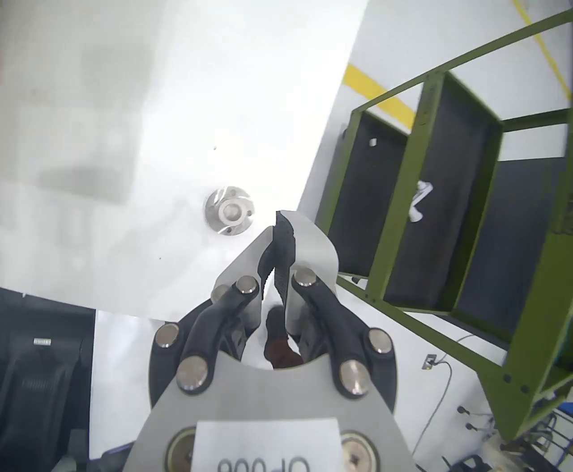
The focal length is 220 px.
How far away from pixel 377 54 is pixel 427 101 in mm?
698

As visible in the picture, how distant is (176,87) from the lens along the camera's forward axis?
0.215 meters

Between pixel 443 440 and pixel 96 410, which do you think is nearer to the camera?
pixel 96 410

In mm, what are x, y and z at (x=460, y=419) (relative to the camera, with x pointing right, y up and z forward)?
(1551, -1636, 1606)

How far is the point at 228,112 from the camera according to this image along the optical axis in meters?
0.235

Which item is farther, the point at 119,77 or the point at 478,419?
the point at 478,419

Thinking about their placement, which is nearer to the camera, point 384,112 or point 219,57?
point 219,57

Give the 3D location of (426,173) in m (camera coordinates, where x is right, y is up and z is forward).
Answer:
(0.423, 0.156, 0.595)

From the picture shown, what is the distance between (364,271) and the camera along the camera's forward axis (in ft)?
3.037

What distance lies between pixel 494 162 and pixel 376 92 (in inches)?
24.97

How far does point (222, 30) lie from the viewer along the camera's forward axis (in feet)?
0.721

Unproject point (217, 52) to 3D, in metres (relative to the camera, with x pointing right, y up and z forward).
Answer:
(-0.067, 0.189, 0.222)

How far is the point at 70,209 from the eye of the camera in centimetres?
19.8

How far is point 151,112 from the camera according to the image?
211 millimetres

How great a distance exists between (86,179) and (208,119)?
134 millimetres

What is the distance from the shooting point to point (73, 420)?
49.2 centimetres

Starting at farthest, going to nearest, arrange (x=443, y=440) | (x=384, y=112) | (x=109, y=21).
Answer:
(x=443, y=440), (x=384, y=112), (x=109, y=21)

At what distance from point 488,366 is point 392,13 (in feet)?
5.015

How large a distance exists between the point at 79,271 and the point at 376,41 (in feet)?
4.649

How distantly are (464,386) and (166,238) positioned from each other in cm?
245.2

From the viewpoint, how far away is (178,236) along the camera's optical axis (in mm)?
237

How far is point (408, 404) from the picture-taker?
1.318 m

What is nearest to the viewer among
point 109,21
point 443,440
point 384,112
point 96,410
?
point 109,21
